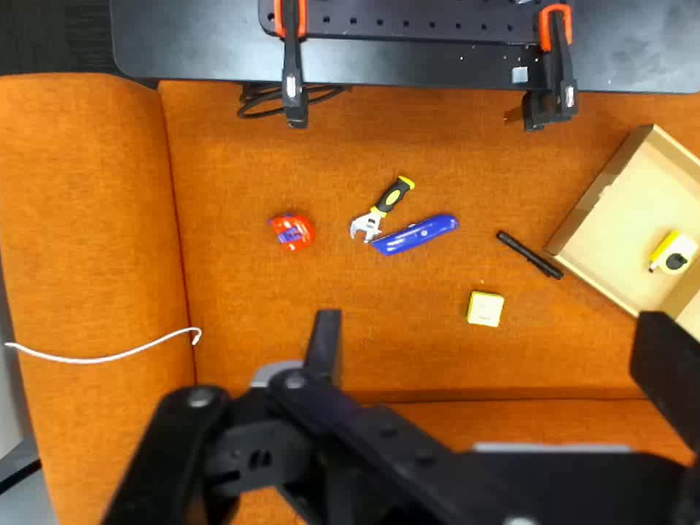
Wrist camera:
From the camera, how far is the yellow-white tape measure at [674, 251] in millimeters? Format: JSON Answer: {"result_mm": 833}
From the camera, how far is the blue cutter at [416, 233] in millimeters? Format: JSON Answer: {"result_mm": 855}
From the camera, how far is the open cardboard box at [683, 190] in millimeters? Format: JSON Answer: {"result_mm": 845}
From the camera, how far is the black table at [421, 63] in millimeters? Format: JSON Answer: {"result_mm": 537}
From the camera, how far is pixel [84, 367] in millimeters? Format: JSON Answer: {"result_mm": 789}
From the camera, how far is the yellow box at [485, 309] in millimeters? Format: JSON Answer: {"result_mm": 883}
Has the thin dark stick at [530, 254] got more than 700 mm of space between it and the camera? Format: JSON Answer: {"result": true}
